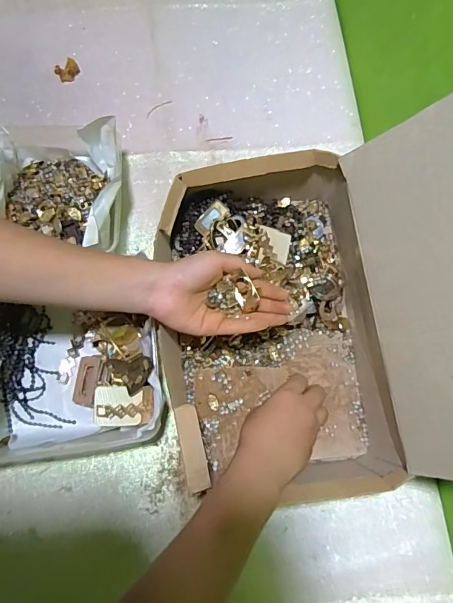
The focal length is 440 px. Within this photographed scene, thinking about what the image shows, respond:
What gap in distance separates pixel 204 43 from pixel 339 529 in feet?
2.145

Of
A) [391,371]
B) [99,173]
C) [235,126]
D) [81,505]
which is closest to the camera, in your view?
[391,371]

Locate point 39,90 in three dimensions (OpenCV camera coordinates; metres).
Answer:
(-0.263, -0.297, 0.574)

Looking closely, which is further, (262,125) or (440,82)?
(262,125)

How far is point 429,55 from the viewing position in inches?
18.14

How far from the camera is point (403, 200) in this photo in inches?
16.73

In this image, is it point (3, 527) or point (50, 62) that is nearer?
point (3, 527)

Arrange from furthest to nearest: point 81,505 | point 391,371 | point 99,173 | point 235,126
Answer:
1. point 235,126
2. point 99,173
3. point 81,505
4. point 391,371

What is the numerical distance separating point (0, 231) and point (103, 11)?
477 millimetres

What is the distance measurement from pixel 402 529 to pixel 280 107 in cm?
53.7

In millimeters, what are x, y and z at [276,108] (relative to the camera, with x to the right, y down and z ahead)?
(71, -276, 610)

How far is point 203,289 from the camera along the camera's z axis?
0.429 metres

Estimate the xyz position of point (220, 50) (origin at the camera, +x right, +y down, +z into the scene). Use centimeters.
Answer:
(-0.8, -37.6, 62.5)

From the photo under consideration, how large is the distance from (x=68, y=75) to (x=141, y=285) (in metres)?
0.391

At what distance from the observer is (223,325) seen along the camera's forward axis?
17.08 inches

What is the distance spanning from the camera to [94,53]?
60.2cm

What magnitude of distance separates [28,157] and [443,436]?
53.6 cm

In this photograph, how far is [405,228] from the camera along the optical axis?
16.84 inches

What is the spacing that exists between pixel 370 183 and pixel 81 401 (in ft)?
1.272

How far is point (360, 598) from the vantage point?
49.8 centimetres

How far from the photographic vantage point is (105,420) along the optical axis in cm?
45.4

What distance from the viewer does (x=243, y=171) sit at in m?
0.474

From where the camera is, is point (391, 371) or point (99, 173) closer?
point (391, 371)
